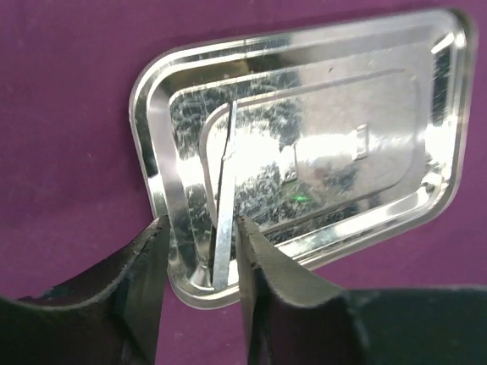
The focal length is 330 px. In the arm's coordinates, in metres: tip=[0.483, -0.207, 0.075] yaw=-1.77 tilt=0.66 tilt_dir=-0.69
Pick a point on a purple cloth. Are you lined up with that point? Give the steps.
Purple cloth: pixel (51, 38)
Going straight down, the gripper lands at: (175, 183)
Offset right in the picture ≈ -0.058 m
Offset up in the picture ≈ 0.078 m
Picture right, in the arm's axes = (cos(yaw), sin(yaw)) = (cos(-1.77), sin(-1.77)) = (-0.198, -0.980)
Picture up, in the arm's axes = (-sin(yaw), cos(yaw)) = (0.980, -0.198)
Move = offset right · picture right + offset up · picture up = -0.058 · (-0.198, -0.980) + 0.078 · (0.980, -0.198) = (0.088, 0.041) m
New position = tip + move = (0.483, -0.207) + (0.088, 0.041) = (0.571, -0.166) m
Distance to move = √(0.088² + 0.041²) = 0.097 m
Lined up (within 0.02 m)? 0.097 ≥ 0.02, so no
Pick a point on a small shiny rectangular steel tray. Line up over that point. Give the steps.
Small shiny rectangular steel tray: pixel (352, 111)
Going straight down, the gripper lands at: (175, 183)
Offset right in the picture ≈ 0.125 m
Offset up in the picture ≈ 0.039 m
Picture right, in the arm's axes = (cos(yaw), sin(yaw)) = (cos(-1.77), sin(-1.77)) = (-0.198, -0.980)
Picture up, in the arm's axes = (-sin(yaw), cos(yaw)) = (0.980, -0.198)
Move = offset right · picture right + offset up · picture up = 0.125 · (-0.198, -0.980) + 0.039 · (0.980, -0.198) = (0.013, -0.130) m
New position = tip + move = (0.483, -0.207) + (0.013, -0.130) = (0.496, -0.337) m
Distance to move = √(0.013² + (-0.130)²) = 0.131 m
Lined up before moving (within 0.02 m)? 0.131 ≥ 0.02, so no
